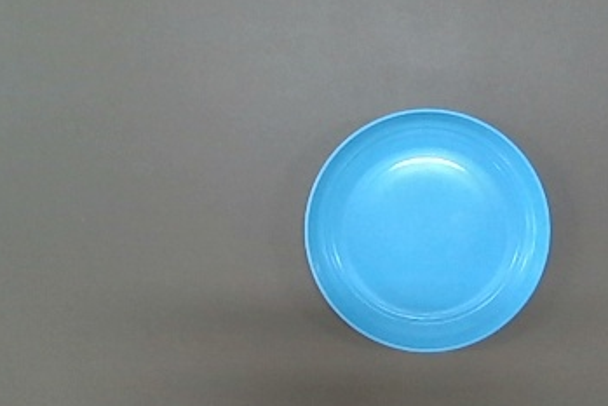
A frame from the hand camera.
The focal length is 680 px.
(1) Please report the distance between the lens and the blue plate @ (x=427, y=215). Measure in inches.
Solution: Looks like 22.1 in.
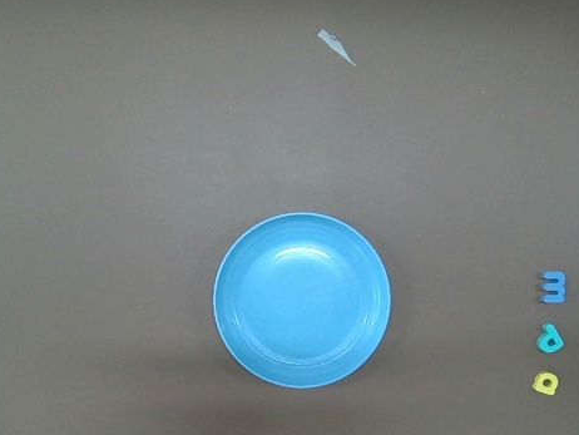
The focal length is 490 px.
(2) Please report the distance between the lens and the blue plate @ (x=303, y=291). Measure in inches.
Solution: Looks like 22.0 in.
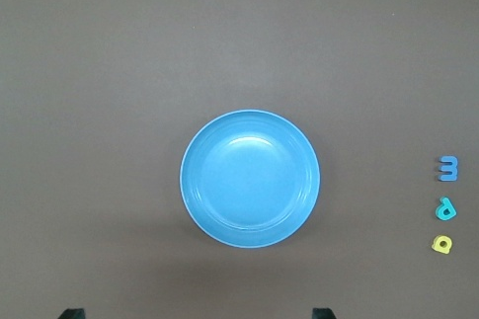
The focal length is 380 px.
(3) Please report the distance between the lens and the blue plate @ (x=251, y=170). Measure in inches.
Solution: Looks like 22.0 in.
